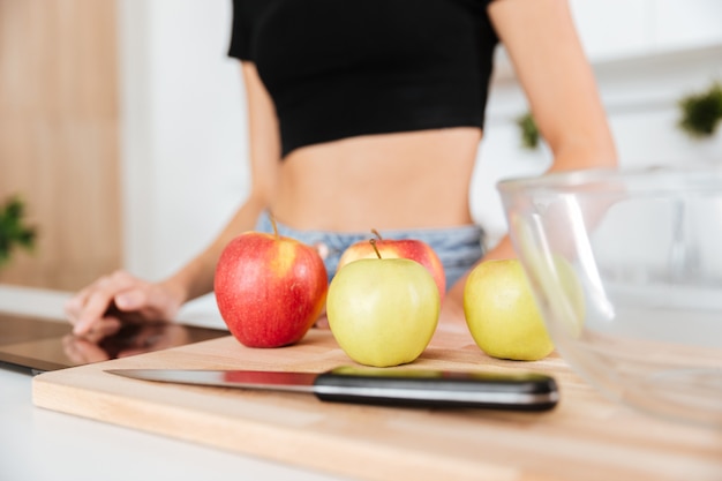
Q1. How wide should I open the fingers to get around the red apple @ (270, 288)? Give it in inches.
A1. 3.3in

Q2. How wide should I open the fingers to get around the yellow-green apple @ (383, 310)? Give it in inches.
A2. 2.9in

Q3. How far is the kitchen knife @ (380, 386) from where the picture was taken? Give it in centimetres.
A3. 66.2cm

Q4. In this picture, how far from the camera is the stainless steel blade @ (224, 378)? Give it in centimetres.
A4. 71.6cm

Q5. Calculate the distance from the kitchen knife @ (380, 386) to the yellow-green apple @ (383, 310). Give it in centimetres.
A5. 10.6cm

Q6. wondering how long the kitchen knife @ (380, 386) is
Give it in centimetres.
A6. 25.5cm

